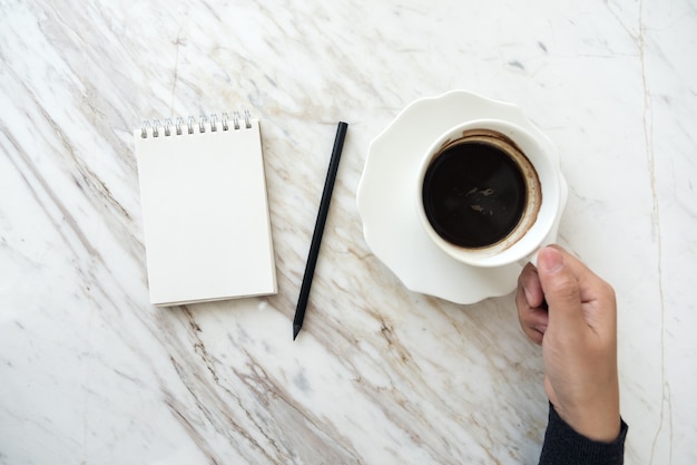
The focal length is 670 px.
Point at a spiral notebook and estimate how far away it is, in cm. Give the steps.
Location: (205, 209)
Endpoints: (192, 117), (214, 298)
Span in the image = sqrt((214 - 192)^2 + (298 - 117)^2) = 182 px
Actual span: about 14.7 cm
Distance = focal length * actual span / span in the image = 670 * 14.7 / 182 = 54.1 cm
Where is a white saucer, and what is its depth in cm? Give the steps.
Location: (400, 206)
Endpoints: (422, 99), (429, 293)
Span in the image = sqrt((429 - 422)^2 + (293 - 99)^2) = 194 px
Actual span: about 14.6 cm
Distance = focal length * actual span / span in the image = 670 * 14.6 / 194 = 50.4 cm
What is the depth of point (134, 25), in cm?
55.1
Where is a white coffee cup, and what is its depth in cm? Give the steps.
Location: (473, 194)
Endpoints: (416, 210), (562, 178)
Span in the image = sqrt((562 - 416)^2 + (210 - 178)^2) = 149 px
Actual span: about 10.7 cm
Distance = focal length * actual span / span in the image = 670 * 10.7 / 149 = 48.1 cm
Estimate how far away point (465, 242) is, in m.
0.504
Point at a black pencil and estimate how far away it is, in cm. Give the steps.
Location: (320, 229)
Endpoints: (293, 338), (342, 122)
Span in the image = sqrt((342 - 293)^2 + (338 - 122)^2) = 221 px
Actual span: about 17.9 cm
Distance = focal length * actual span / span in the image = 670 * 17.9 / 221 = 54.3 cm
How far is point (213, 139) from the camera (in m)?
0.539
